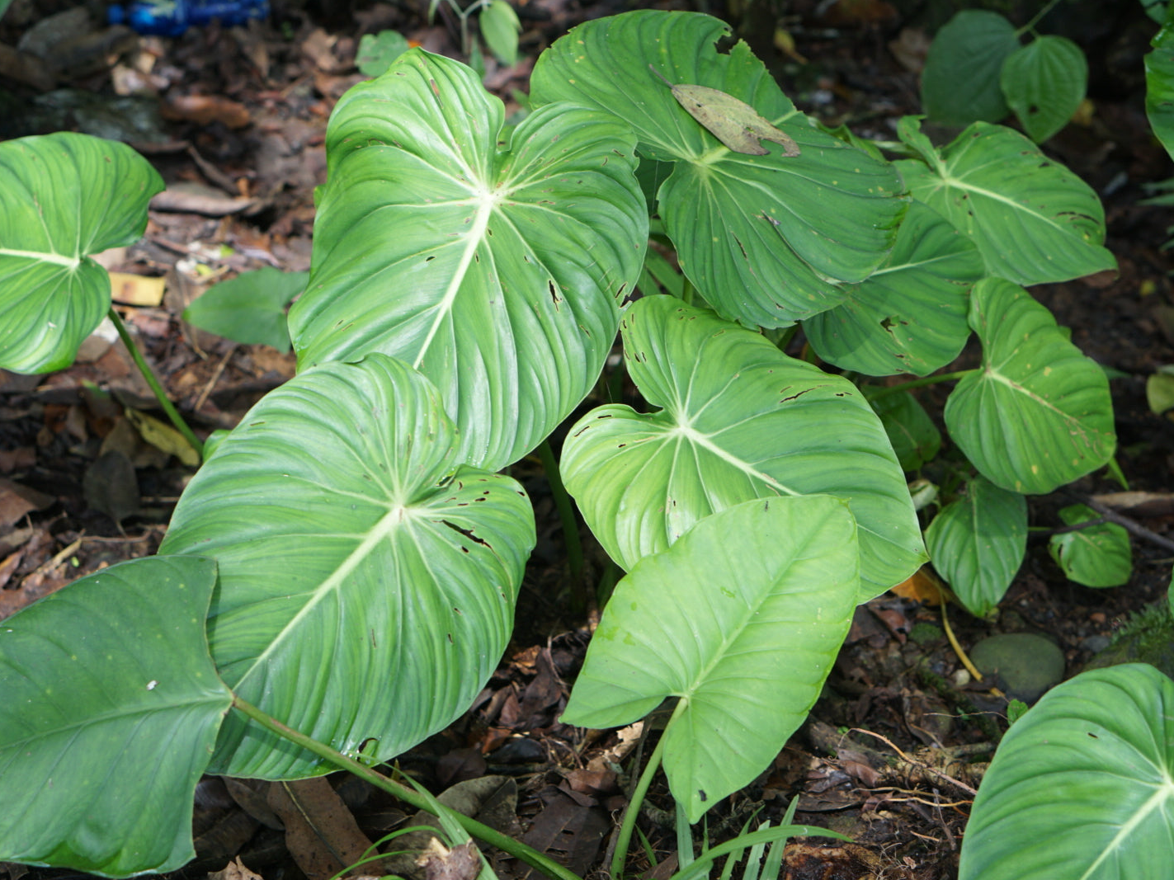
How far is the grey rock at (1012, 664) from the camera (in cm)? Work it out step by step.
Edge pixels: (970, 658), (1064, 658)
Real span ≈ 19.8 cm
Apparent span = 1064 − 970 = 94 px
Focal length ≈ 850 px
Distance = focal length × real span ÷ apparent span = 850 × 19.8 ÷ 94 = 179.0 cm
